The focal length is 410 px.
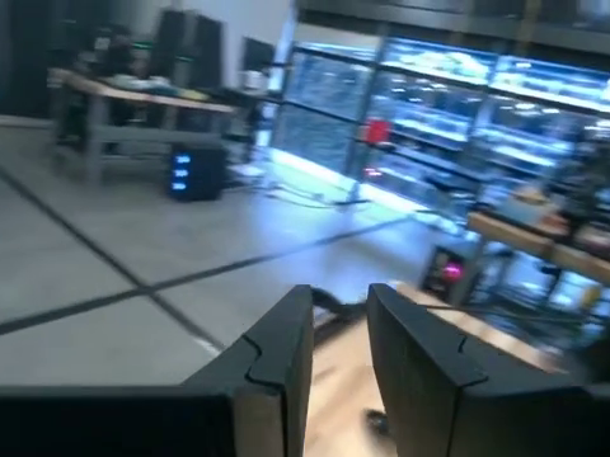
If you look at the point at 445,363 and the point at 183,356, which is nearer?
the point at 445,363

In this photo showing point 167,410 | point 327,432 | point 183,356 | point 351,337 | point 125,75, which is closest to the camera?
point 167,410

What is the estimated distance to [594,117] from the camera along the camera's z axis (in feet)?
12.048

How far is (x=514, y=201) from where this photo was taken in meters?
2.040

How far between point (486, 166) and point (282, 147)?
2.613 metres

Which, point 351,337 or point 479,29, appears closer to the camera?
point 351,337

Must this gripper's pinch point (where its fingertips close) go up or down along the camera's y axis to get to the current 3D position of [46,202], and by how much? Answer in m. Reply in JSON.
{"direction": "up", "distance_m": 0.207}

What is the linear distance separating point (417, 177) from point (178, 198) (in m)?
2.573

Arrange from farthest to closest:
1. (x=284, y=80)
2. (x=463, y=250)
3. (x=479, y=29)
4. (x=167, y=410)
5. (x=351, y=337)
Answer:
(x=284, y=80) → (x=479, y=29) → (x=463, y=250) → (x=351, y=337) → (x=167, y=410)

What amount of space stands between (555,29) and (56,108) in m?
4.498

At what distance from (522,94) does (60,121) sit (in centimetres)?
422.6

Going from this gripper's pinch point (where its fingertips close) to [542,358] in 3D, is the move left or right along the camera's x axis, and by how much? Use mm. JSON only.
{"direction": "right", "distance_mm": 423}

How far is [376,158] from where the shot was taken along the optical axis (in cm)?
485.4

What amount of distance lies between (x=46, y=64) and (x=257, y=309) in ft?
12.445

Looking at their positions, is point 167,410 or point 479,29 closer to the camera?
point 167,410

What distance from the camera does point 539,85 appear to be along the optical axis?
3.890m

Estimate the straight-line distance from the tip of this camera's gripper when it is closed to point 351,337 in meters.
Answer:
0.584

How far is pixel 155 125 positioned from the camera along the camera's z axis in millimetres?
3616

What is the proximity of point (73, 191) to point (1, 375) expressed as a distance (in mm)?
2165

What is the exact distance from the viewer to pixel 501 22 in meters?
3.990

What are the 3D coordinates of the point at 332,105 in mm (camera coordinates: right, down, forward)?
(339, -1517, 5114)

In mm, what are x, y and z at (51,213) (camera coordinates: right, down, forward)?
(-1738, -99, 2814)

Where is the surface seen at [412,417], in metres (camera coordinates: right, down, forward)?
(0.020, 0.034, 0.074)

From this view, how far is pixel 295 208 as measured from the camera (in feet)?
14.067

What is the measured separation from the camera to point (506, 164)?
409.2cm

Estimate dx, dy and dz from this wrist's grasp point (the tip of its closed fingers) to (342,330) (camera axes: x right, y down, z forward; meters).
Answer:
(0.051, 0.148, 0.567)

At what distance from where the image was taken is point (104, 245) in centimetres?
256.5
